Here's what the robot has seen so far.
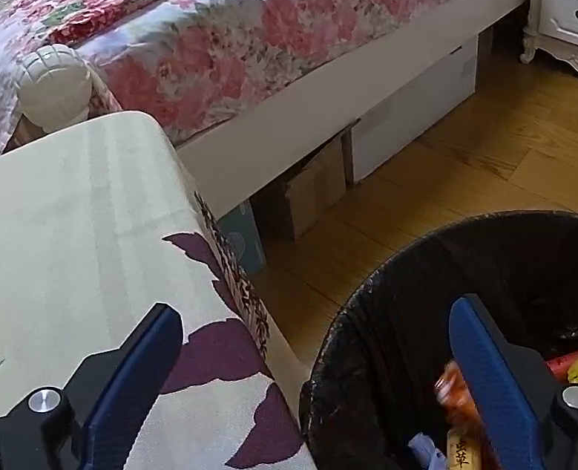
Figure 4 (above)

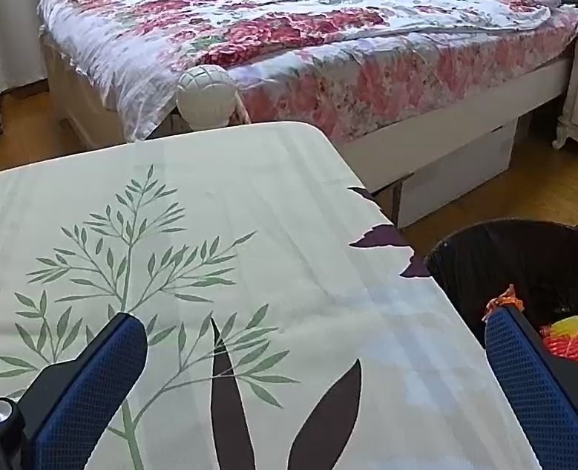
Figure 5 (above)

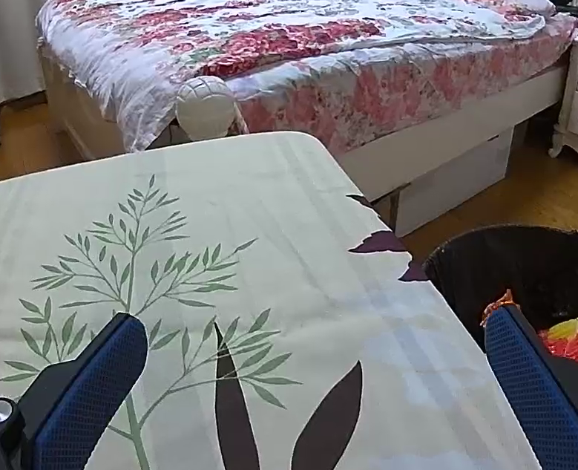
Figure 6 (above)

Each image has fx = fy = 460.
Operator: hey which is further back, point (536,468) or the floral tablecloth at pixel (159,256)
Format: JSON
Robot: {"value": "floral tablecloth at pixel (159,256)"}
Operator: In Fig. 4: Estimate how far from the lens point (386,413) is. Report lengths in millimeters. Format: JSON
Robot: {"value_mm": 264}
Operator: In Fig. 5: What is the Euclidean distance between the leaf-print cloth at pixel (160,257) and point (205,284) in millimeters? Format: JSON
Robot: {"value_mm": 47}
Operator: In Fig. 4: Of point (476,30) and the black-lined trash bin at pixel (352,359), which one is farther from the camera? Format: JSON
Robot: {"value": "point (476,30)"}
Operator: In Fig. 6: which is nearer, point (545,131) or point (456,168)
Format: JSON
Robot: {"value": "point (456,168)"}
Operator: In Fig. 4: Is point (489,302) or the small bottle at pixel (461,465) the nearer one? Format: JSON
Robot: {"value": "small bottle at pixel (461,465)"}
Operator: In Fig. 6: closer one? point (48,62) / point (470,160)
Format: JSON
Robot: {"value": "point (470,160)"}
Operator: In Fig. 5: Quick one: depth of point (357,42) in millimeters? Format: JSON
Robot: {"value_mm": 856}
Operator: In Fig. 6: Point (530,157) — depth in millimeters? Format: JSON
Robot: {"value_mm": 1756}
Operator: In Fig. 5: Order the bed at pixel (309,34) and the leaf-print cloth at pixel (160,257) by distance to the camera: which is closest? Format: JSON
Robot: {"value": "leaf-print cloth"}
